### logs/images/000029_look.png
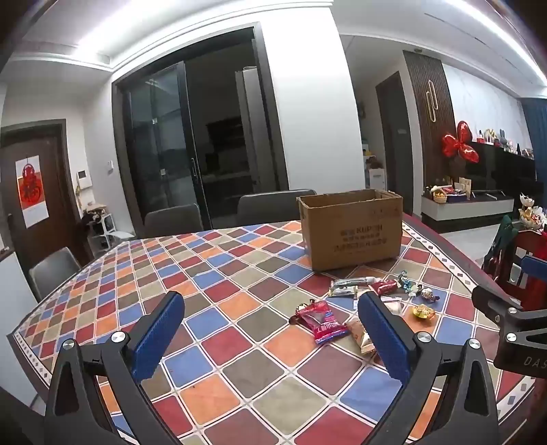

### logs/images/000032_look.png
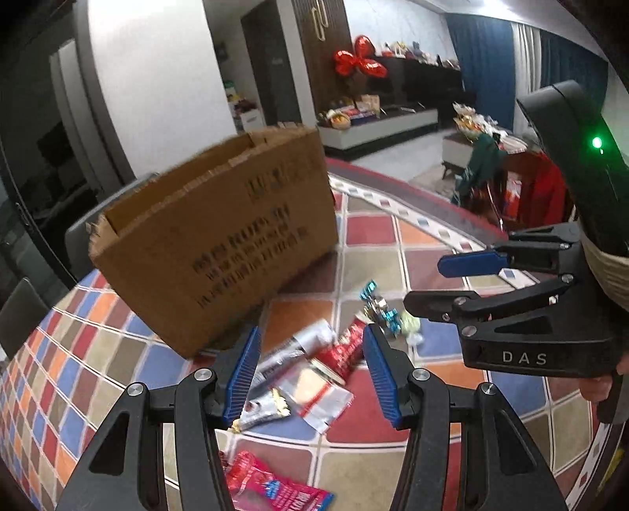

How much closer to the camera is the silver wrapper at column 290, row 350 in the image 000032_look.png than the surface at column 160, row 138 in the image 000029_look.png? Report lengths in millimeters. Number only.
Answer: 1375
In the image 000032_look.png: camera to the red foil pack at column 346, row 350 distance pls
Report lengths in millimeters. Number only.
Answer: 194
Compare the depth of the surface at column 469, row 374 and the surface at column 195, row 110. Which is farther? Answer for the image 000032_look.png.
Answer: surface at column 195, row 110
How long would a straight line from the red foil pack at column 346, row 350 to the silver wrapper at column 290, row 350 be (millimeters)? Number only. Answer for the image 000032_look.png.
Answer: 50
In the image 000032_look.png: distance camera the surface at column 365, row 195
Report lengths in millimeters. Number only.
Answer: 389
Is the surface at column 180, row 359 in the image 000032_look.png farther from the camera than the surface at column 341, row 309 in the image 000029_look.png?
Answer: nope
